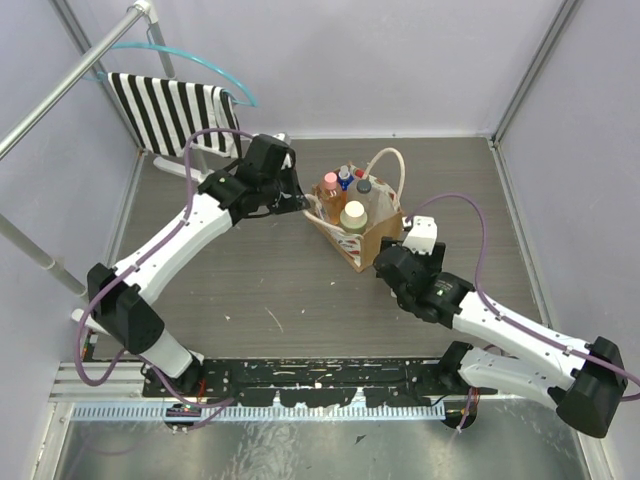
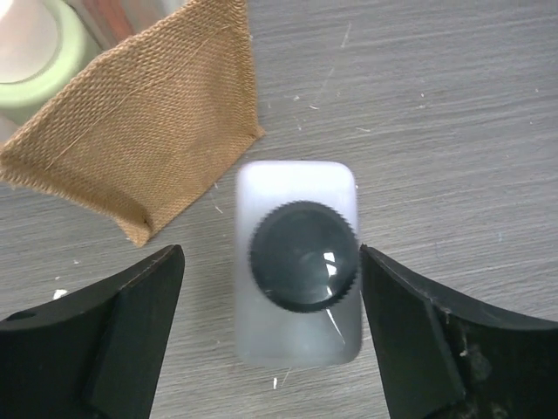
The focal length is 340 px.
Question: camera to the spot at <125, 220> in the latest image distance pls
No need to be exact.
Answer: The camera is 226 mm from the spot at <125, 220> in the latest image.

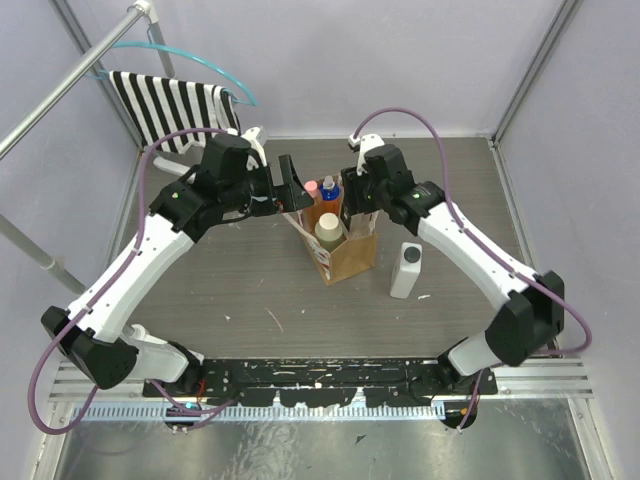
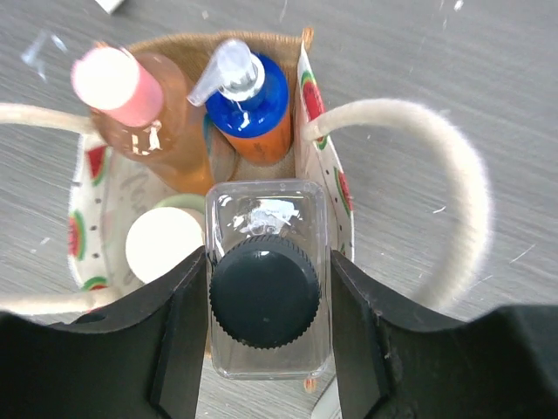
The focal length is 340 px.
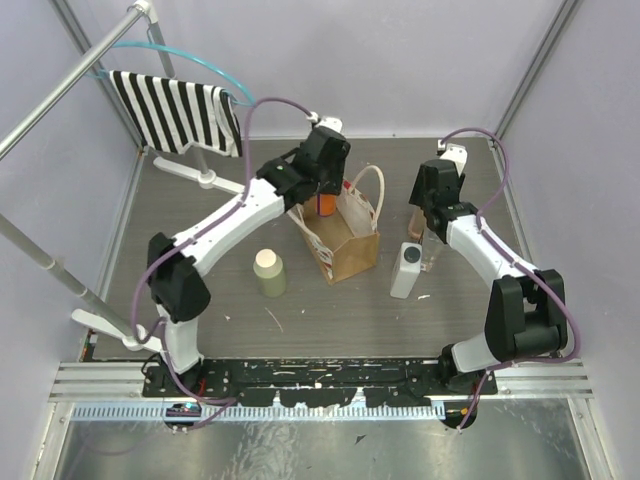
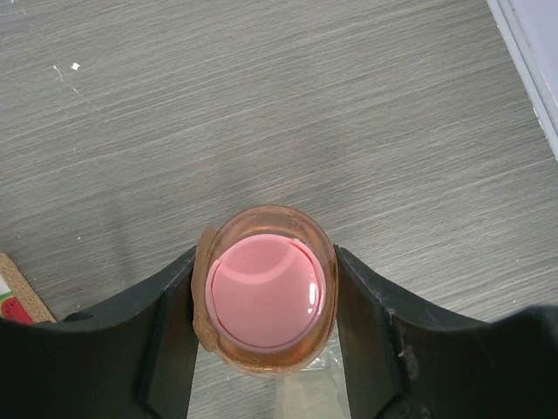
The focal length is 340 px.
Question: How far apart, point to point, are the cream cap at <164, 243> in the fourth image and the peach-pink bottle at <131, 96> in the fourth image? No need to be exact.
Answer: About 82 mm, straight-line.

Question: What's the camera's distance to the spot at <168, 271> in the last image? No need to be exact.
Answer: Its depth is about 112 mm.

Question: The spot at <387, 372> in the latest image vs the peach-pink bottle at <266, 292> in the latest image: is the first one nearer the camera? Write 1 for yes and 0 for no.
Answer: 1

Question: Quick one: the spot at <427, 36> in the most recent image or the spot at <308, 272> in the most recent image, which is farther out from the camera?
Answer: The spot at <427, 36> in the most recent image is further.

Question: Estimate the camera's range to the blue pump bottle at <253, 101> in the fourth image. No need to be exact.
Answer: Maybe 203 mm.

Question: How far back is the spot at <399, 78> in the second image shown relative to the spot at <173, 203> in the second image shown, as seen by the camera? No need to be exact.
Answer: Something like 59 mm.

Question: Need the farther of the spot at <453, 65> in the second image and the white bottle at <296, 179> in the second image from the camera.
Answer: The spot at <453, 65> in the second image sits farther back.

